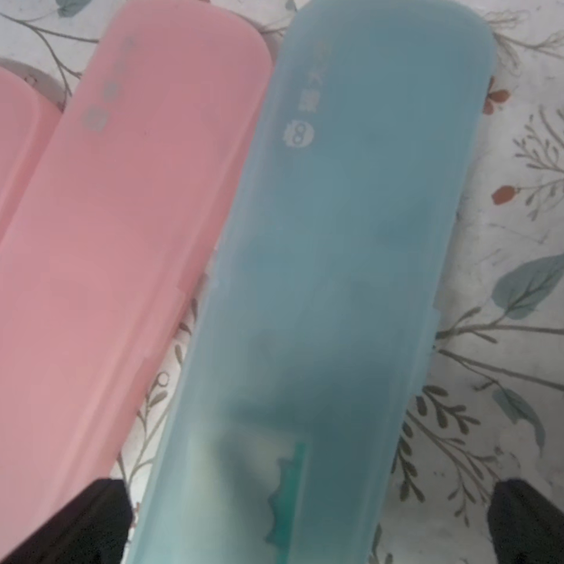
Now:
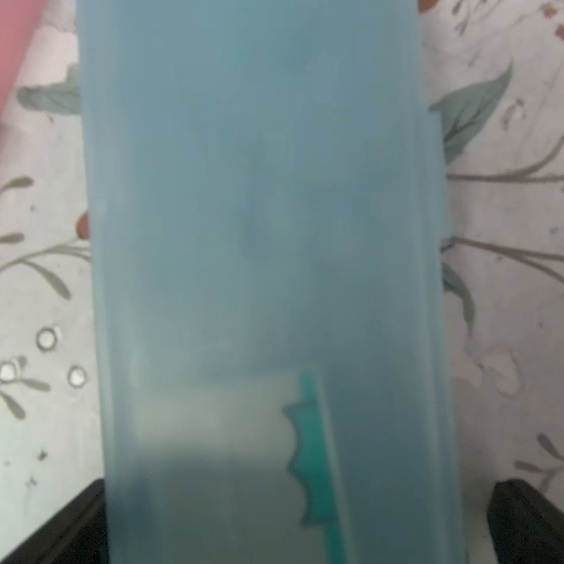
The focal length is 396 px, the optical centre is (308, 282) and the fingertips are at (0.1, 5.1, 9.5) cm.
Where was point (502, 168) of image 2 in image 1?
out of view
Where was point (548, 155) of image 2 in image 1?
out of view
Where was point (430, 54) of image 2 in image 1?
[507, 235]
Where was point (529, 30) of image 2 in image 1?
out of view
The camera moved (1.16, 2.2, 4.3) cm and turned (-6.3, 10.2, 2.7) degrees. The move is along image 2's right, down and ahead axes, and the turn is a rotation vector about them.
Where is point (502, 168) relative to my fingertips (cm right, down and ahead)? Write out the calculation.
Match in image 1: out of view, so can't triangulate
Estimated depth ≈ 10.4 cm
Right of the camera ≈ 5.1 cm
Down from the camera ≈ -2.8 cm
From the fingertips = (right, down, depth) − fingertips = (5.1, -2.8, 10.4) − (0.1, 5.1, 9.5) = (5.0, -7.9, 0.9) cm
Would the fingertips close on that exact spot? no
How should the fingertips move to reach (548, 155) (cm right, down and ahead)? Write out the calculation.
Match in image 1: out of view, so can't triangulate
Estimated depth ≈ 10.4 cm
Right of the camera ≈ 6.3 cm
Down from the camera ≈ -3.1 cm
From the fingertips = (right, down, depth) − fingertips = (6.3, -3.1, 10.4) − (0.1, 5.1, 9.5) = (6.2, -8.2, 0.9) cm
Would the fingertips close on that exact spot? no
